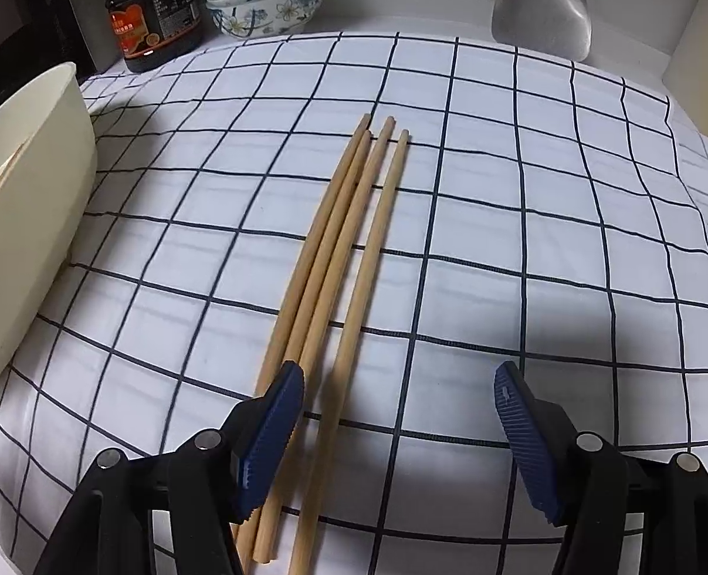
Say whether the surface at (491, 39) sits closer to the lens than the surface at (354, 288) does. Reply YES or NO.
Answer: NO
Say whether the surface at (610, 99) sits closer to the lens than the surface at (183, 12) does. Reply YES or NO.
Answer: YES
Say whether the surface at (490, 521) sits closer to the lens than the surface at (124, 264) does. Reply YES or NO.
Answer: YES
camera to the surface at (498, 218) distance pls
Measure in cm. Answer in a sentence.
Answer: It's about 16.6 centimetres away.
